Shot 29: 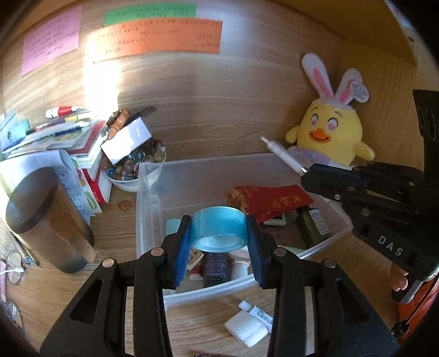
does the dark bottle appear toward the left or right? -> Right
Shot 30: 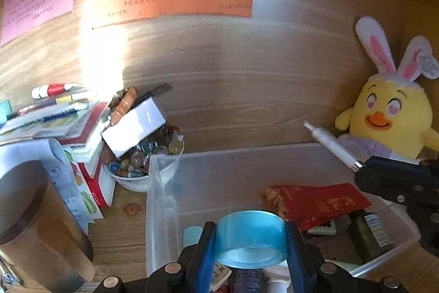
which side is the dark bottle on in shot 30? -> Right
